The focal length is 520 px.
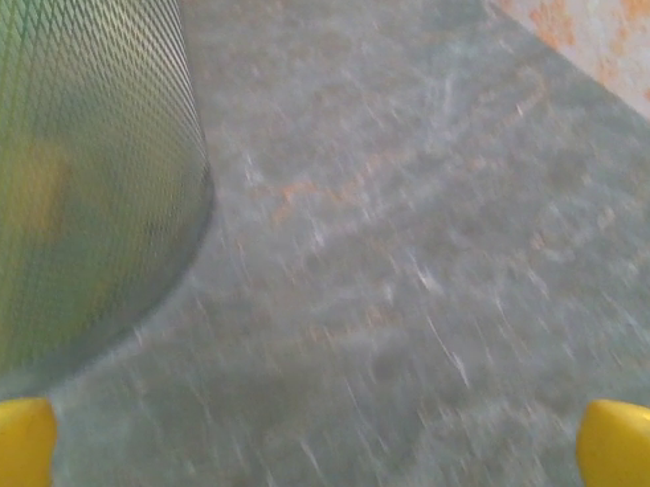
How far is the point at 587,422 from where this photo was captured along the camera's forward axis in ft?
0.308

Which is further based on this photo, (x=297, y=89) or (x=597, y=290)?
(x=297, y=89)

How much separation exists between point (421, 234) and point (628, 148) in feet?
0.432

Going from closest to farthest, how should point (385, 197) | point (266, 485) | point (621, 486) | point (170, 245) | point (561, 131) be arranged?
1. point (621, 486)
2. point (266, 485)
3. point (170, 245)
4. point (385, 197)
5. point (561, 131)

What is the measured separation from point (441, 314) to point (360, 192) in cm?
7.7

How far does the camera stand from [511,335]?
0.198 meters

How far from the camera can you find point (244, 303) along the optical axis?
0.209 meters

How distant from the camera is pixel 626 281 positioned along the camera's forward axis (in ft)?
0.702

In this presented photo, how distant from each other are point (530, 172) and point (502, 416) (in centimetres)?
13.4

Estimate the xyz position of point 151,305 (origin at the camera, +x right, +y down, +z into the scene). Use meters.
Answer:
(-0.068, 0.024, 0.202)

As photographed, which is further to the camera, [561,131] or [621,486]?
[561,131]

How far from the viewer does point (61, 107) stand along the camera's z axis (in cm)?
13.1

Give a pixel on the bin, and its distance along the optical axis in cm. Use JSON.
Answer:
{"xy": [35, 142], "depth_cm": 12.9}

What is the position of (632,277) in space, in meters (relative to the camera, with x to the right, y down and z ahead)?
(0.127, 0.014, 0.215)

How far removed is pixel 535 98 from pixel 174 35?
0.221 meters

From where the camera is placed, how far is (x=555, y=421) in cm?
17.5

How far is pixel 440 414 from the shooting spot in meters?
0.177

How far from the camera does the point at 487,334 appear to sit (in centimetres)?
19.8
